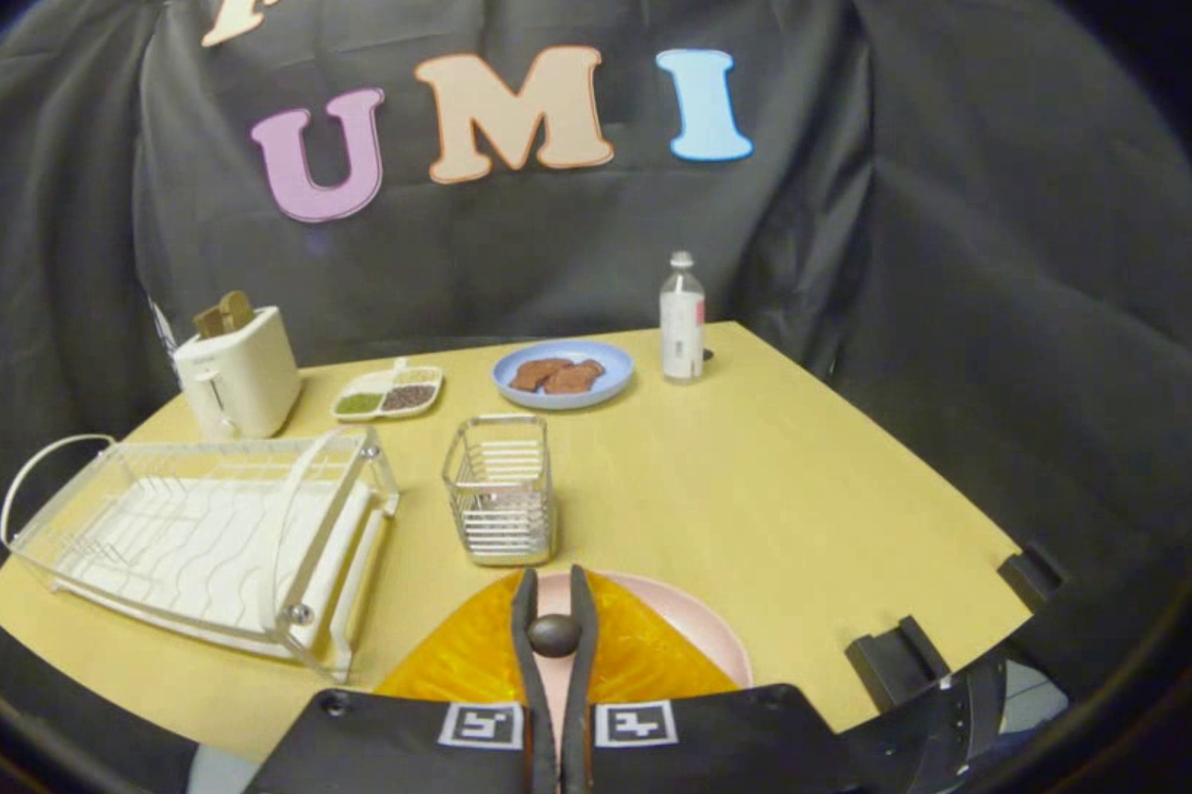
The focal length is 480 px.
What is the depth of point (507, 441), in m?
0.579
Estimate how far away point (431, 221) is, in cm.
86.3
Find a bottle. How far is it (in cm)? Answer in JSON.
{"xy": [680, 304], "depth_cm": 61.5}
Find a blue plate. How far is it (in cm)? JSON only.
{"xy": [577, 347], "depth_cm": 77.1}
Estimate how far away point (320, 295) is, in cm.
90.5
